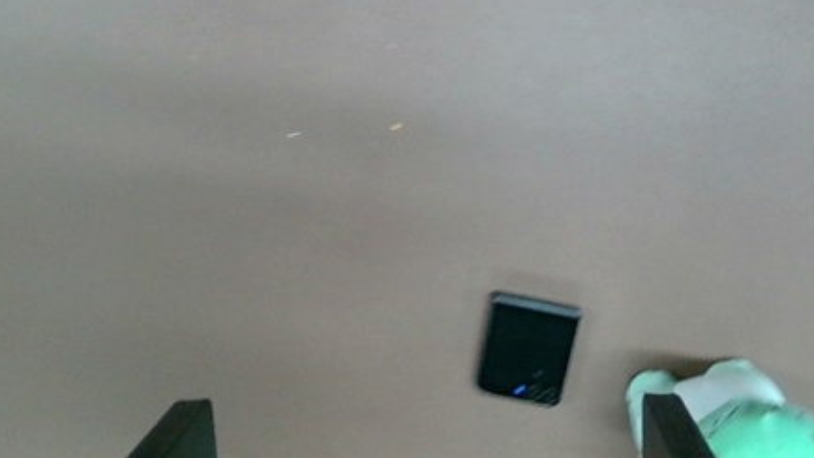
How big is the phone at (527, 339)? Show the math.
Real size ≈ 8.5 cm
Edge pixels: (515, 399), (536, 300)
Size in pixels = √((536 - 515)² + (399 - 300)²) = 101 px
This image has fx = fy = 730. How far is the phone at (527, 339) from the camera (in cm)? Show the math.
Distance from the camera = focal length × real size / size in pixels = 730 × 8.5 / 101 = 61.4 cm
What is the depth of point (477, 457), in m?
0.60
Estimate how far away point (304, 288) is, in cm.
59.0
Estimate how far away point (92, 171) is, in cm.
58.0
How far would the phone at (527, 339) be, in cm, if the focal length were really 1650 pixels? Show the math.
Distance from the camera = focal length × real size / size in pixels = 1650 × 8.5 / 101 = 138.9 cm
